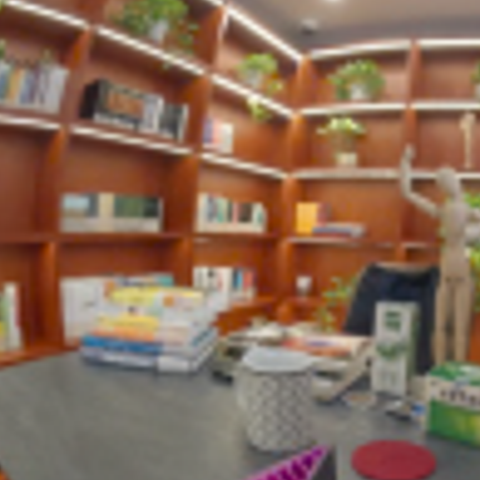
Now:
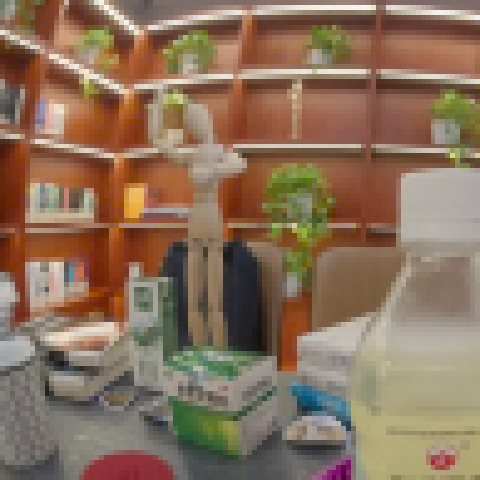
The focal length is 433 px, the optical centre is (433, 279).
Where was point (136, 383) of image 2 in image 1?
[374, 387]
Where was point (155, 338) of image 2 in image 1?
[399, 352]
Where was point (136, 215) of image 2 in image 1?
[308, 230]
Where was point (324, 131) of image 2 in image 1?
out of view
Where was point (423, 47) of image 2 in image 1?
out of view
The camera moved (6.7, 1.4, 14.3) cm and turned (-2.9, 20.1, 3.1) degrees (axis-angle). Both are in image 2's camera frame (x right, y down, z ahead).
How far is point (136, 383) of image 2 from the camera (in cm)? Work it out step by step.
Same point in image 1: (374, 387)
Lens distortion: too large to triangulate
Depth ≈ 41.2 cm
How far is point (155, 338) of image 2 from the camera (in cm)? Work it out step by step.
Same point in image 1: (399, 352)
Lens distortion: too large to triangulate
Depth ≈ 41.1 cm
